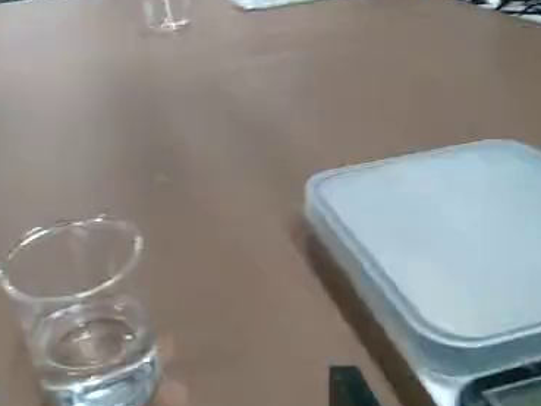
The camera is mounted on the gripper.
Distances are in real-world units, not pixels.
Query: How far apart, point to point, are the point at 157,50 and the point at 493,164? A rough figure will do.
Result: Approximately 52 centimetres.
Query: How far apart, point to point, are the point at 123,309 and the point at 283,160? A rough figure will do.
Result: Approximately 23 centimetres.
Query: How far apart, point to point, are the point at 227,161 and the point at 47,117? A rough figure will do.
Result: Approximately 22 centimetres.
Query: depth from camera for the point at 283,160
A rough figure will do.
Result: Approximately 44 centimetres.
